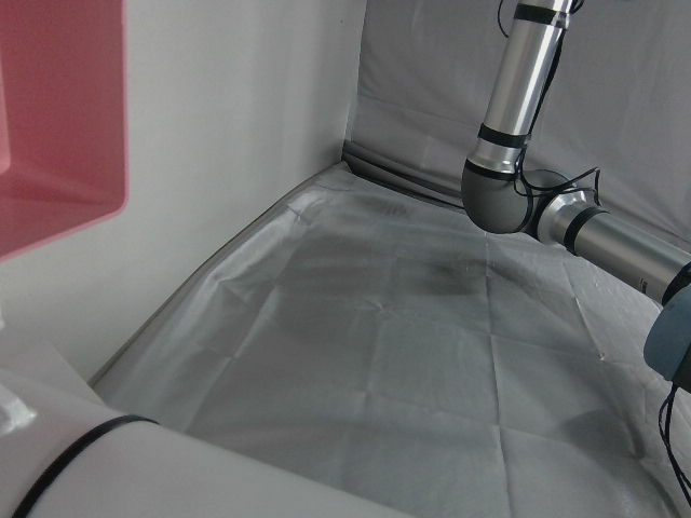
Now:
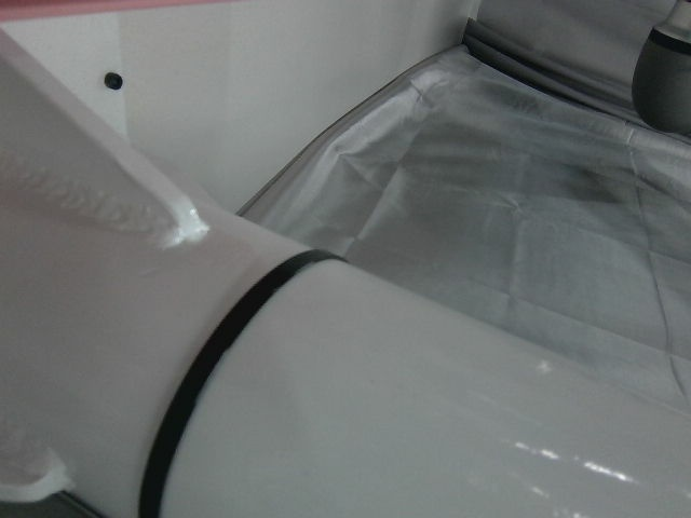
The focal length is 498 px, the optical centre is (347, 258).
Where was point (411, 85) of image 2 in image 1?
[289, 208]
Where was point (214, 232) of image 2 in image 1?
[40, 416]
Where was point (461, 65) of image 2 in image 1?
[337, 182]
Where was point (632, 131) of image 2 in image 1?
hidden
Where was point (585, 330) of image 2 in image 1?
[430, 415]
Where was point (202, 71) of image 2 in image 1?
[73, 248]
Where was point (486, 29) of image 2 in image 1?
[360, 148]
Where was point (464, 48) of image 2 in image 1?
[343, 164]
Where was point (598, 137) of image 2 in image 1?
[458, 234]
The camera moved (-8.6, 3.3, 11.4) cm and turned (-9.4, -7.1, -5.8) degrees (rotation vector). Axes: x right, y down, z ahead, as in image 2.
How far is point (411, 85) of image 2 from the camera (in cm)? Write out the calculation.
In image 1: (289, 208)
Lens distortion: small
Corrected for the turn = (289, 208) rotated by (9.4, 7.1, 5.8) degrees = (360, 121)
Parallax in x = 360 - 411 = -51 px
Pixels from centre = 360 - 347 = 13 px
Depth = (focal length · move right - pixels from centre · move ahead) / parallax = (498 · (-8.6) - 13 · 11.4) / (-51) = (-4282.8 - 148.2) / (-51) = -4431 / (-51) = 86.9 cm
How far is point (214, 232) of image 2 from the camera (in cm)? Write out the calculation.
In image 1: (40, 416)
Lens distortion: small
Corrected for the turn = (40, 416) rotated by (9.4, 7.1, 5.8) degrees = (119, 297)
Parallax in x = 119 - 214 = -95 px
Pixels from centre = 119 - 347 = -228 px
Depth = (focal length · move right - pixels from centre · move ahead) / parallax = (498 · (-8.6) - (-228) · 11.4) / (-95) = (-4282.8 - (-2599.2)) / (-95) = -1683.6 / (-95) = 17.7 cm
